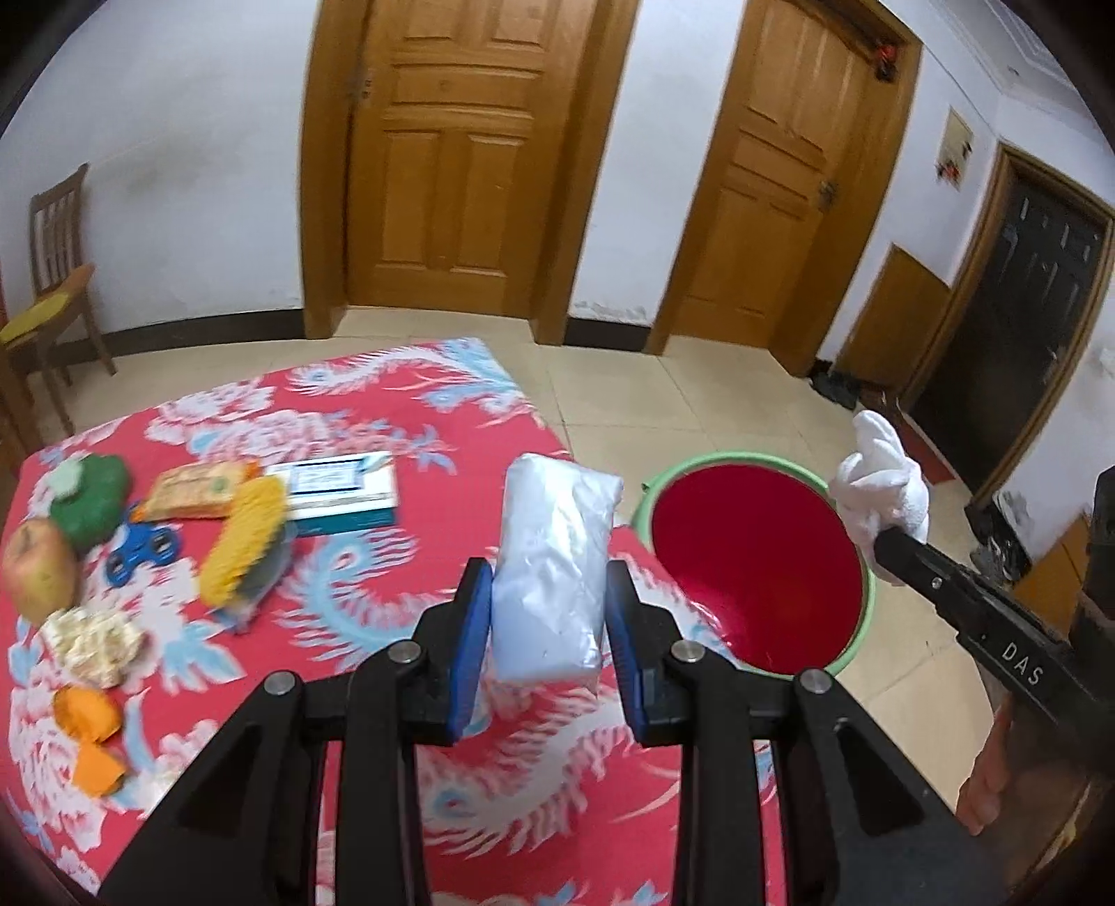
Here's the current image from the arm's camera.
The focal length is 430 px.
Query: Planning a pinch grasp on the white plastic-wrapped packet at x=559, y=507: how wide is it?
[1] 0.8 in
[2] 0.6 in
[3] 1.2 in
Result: [3] 1.2 in
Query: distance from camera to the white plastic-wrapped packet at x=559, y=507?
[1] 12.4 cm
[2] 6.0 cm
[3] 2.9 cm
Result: [1] 12.4 cm
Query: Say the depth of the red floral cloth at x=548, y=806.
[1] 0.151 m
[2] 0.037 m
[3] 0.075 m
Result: [1] 0.151 m
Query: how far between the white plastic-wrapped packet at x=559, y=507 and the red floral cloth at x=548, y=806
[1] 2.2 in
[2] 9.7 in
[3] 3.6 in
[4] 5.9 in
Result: [4] 5.9 in
